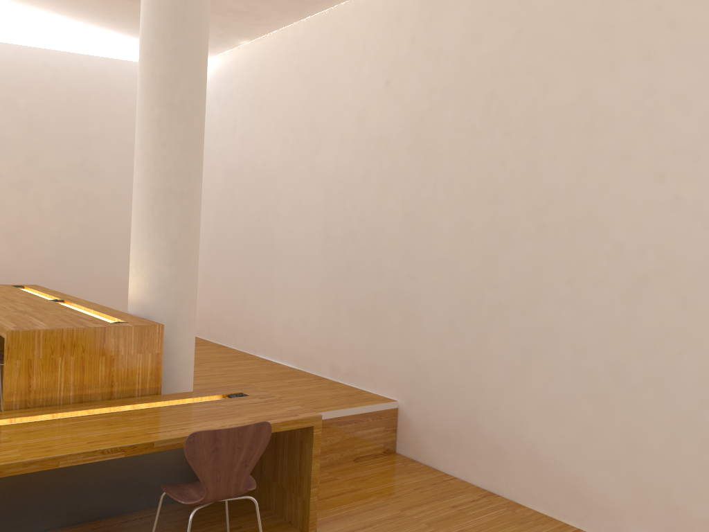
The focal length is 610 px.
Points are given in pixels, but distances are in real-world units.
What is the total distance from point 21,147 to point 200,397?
13.8 feet

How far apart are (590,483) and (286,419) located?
5.49ft

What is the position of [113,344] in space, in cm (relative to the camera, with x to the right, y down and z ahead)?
(-125, 41, 319)

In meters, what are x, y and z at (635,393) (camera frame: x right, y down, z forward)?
(1.42, 0.64, 3.10)

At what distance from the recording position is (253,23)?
5.80 meters

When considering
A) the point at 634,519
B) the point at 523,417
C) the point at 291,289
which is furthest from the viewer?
the point at 291,289

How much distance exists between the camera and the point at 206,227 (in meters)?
7.04

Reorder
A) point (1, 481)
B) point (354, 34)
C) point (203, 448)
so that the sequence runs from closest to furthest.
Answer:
point (203, 448), point (1, 481), point (354, 34)

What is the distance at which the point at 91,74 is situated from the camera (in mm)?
6505

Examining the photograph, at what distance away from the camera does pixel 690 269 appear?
2.92 meters

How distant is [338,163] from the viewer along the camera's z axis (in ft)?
16.8

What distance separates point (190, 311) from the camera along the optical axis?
3934 millimetres

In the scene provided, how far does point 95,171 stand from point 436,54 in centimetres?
409

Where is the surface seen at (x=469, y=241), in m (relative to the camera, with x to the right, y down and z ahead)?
(0.75, -0.16, 3.98)

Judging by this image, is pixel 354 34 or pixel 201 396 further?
pixel 354 34

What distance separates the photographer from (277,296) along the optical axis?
19.0 feet

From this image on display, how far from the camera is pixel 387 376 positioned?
457cm

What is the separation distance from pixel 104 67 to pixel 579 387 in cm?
579

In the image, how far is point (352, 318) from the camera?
4.91 m

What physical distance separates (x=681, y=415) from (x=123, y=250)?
5.72 meters

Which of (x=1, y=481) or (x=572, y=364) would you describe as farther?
(x=572, y=364)

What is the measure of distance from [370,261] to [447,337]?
3.15 feet

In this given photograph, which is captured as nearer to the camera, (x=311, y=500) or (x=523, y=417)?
(x=311, y=500)
